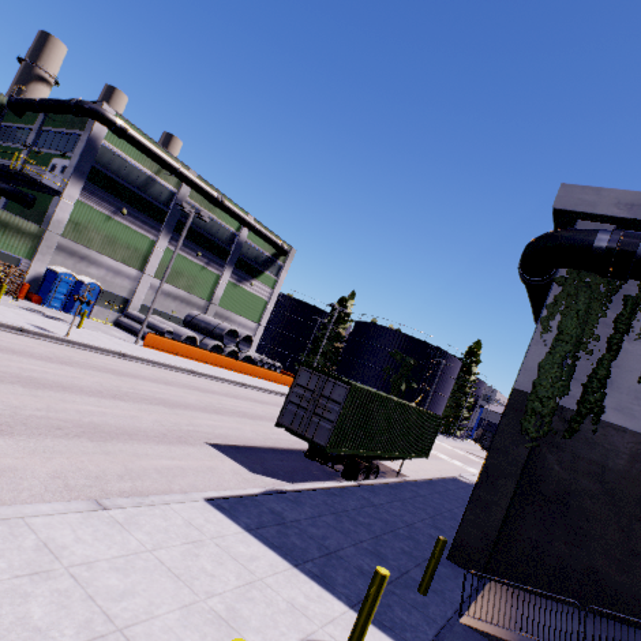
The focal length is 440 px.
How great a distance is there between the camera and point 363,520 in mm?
11634

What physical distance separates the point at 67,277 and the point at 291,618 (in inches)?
1287

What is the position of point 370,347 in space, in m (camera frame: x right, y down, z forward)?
(7.60, 4.17, 64.89)

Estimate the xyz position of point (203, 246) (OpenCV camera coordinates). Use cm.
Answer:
(-1107, -697, 4342)

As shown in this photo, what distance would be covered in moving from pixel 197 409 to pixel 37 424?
839 centimetres

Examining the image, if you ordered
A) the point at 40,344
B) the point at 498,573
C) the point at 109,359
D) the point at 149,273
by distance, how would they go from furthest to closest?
the point at 149,273, the point at 109,359, the point at 40,344, the point at 498,573

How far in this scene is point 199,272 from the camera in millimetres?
43814

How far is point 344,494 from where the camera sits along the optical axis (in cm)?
1345

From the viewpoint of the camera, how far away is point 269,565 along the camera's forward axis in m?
7.36

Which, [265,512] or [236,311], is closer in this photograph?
[265,512]

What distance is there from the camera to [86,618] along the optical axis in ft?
15.7

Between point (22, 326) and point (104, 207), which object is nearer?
point (22, 326)

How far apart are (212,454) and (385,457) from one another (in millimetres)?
9237

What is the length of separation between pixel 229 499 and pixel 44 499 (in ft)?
11.6

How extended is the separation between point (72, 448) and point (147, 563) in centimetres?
489

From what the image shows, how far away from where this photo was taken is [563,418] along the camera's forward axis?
36.2ft

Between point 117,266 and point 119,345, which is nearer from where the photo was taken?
point 119,345

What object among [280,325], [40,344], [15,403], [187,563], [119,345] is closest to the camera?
[187,563]

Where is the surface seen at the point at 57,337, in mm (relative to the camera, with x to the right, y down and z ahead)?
(-12386, 905, 21557)

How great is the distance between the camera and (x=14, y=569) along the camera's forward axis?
5.16 m

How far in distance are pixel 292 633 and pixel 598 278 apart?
426 inches

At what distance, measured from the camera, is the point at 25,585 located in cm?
496

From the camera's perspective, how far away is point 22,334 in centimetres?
1998
